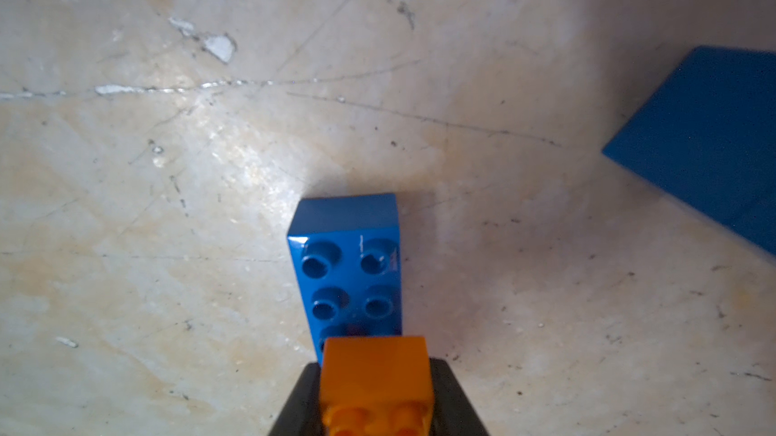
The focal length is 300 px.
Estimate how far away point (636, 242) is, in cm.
11.2
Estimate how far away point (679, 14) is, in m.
0.078
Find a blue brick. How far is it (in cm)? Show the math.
Location: (344, 233)
Edge pixels: (297, 281), (400, 271)
Span in the image = sqrt((400 - 297)^2 + (281 - 271)^2) = 103 px
Real span: about 3.0 cm
Depth = focal length * real span / span in the image = 300 * 3.0 / 103 = 8.7 cm
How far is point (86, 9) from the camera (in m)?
0.075
